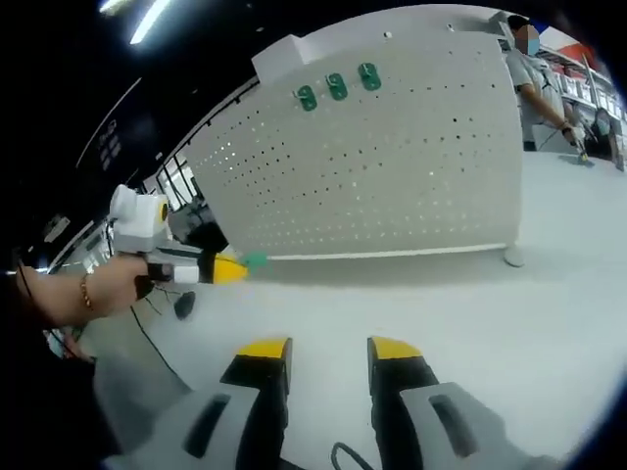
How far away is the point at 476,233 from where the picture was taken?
0.994ft

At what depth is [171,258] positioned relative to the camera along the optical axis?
203 millimetres

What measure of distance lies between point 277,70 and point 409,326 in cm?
318.2

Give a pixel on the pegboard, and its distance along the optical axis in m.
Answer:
[392, 166], 0.301 m

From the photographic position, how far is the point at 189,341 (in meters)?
0.36

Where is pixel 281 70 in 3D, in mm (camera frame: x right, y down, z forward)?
(-612, -2338, 2084)

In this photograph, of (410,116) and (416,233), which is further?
(416,233)

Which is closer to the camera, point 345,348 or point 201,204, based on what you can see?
point 345,348

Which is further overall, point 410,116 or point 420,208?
point 420,208

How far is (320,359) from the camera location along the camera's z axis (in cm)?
25.8

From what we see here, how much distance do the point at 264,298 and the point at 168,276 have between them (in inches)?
9.81

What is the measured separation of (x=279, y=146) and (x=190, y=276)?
0.27 metres

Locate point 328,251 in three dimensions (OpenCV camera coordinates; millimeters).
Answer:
(5, 24, 456)

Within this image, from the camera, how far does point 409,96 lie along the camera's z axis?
0.23m

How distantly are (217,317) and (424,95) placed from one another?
58.2 cm

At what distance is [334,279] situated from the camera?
1.310ft

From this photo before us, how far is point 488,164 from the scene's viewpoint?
23.3 cm

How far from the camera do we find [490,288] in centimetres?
24.2
